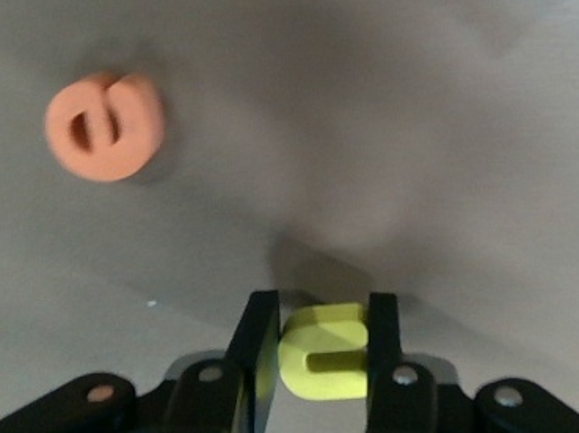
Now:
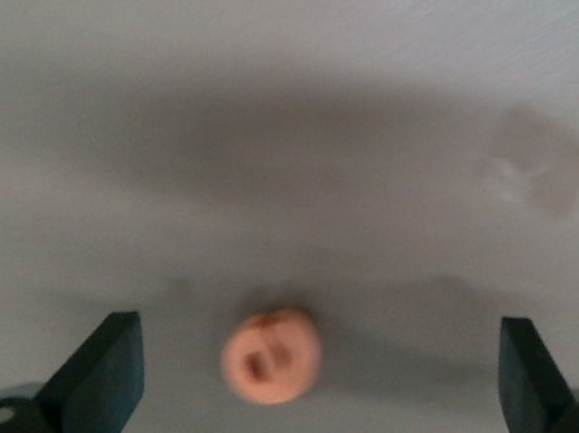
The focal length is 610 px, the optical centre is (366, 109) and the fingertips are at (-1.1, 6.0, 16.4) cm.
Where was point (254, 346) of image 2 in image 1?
[84, 107]
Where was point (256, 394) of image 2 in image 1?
[80, 165]
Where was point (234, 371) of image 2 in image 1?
[59, 131]
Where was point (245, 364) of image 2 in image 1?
[71, 126]
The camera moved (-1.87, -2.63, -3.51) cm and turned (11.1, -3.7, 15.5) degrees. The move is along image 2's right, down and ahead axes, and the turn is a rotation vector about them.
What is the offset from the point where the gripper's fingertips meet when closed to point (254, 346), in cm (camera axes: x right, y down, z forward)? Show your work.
In image 1: (84, 107)
Lens distortion: small
With the camera's turn undone = (84, 107) rotated by (-11.1, 3.7, -15.5) degrees = (148, 295)
Parallax in x = 148 - 254 = -106 px
Pixels from centre = 148 - 366 = -218 px
Depth = (focal length * move right - pixels from centre * move ahead) / parallax = (610 * (-1.87) - (-218) * (-3.51)) / (-106) = (-1140.7 - 765.18) / (-106) = -1905.88 / (-106) = 18.0 cm
Right of the camera = (x - centre x) * depth / focal length = (254 - 366) * 18.0 / 610 = -3.3 cm
Down from the camera = (y - centre y) * depth / focal length = (346 - 109) * 18.0 / 610 = 7.0 cm
Offset = (right, down, depth) - fingertips = (-3.3, 7.0, 18.0) - (-1.1, 6.0, 16.4) = (-2.2, 1.0, 1.6) cm
If I closed now, would that point be between the fingertips? maybe
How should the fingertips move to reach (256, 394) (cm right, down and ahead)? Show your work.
In image 1: (80, 165)
Lens distortion: small
With the camera's turn undone = (80, 165) rotated by (-11.1, 3.7, -15.5) degrees = (155, 356)
Parallax in x = 155 - 256 = -101 px
Pixels from centre = 155 - 366 = -211 px
Depth = (focal length * move right - pixels from centre * move ahead) / parallax = (610 * (-1.87) - (-211) * (-3.51)) / (-101) = (-1140.7 - 740.61) / (-101) = -1881.31 / (-101) = 18.6 cm
Right of the camera = (x - centre x) * depth / focal length = (256 - 366) * 18.6 / 610 = -3.4 cm
Down from the camera = (y - centre y) * depth / focal length = (394 - 109) * 18.6 / 610 = 8.7 cm
Offset = (right, down, depth) - fingertips = (-3.4, 8.7, 18.6) - (-1.1, 6.0, 16.4) = (-2.3, 2.7, 2.2) cm
If I closed now, would that point be between the fingertips? no
